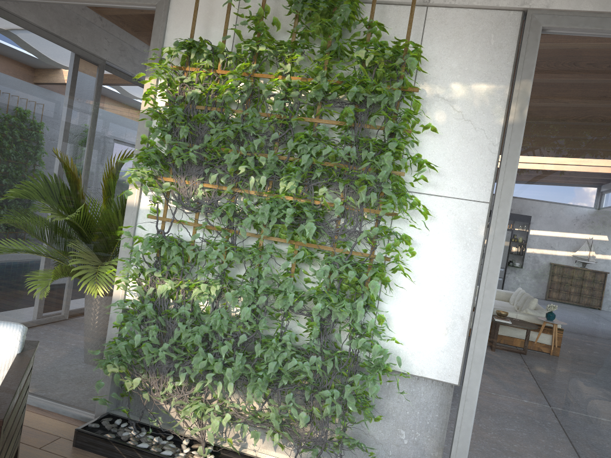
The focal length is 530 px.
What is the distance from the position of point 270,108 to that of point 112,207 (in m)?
1.17

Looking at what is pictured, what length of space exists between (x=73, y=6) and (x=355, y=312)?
8.58 ft

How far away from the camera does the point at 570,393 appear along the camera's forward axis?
2.57 metres

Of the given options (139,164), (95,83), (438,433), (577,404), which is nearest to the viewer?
(577,404)

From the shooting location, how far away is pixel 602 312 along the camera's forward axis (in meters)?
2.54

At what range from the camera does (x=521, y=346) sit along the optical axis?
2633 mm

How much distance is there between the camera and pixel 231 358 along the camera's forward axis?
2867mm

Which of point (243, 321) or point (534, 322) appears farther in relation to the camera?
point (243, 321)

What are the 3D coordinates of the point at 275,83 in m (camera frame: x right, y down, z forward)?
(-0.15, -0.76, 2.74)

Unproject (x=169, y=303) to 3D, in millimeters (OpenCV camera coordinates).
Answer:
(-804, 440, 3133)

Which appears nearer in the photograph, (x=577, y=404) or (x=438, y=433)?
(x=577, y=404)

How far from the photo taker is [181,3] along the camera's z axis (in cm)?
314

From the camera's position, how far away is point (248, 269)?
111 inches

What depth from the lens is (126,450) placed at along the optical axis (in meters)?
2.85

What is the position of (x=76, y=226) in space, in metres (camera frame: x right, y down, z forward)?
(-1.44, -0.02, 3.34)

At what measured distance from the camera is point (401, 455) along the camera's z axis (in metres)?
2.83

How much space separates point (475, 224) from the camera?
268 cm

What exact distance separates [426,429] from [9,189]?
9.78 feet

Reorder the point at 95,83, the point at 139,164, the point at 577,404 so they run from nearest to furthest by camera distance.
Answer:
1. the point at 577,404
2. the point at 139,164
3. the point at 95,83

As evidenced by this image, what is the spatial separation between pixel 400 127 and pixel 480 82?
0.50 meters

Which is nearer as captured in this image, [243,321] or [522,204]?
[522,204]

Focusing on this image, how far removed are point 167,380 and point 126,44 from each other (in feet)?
6.68

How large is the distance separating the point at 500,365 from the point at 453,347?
9.5 inches
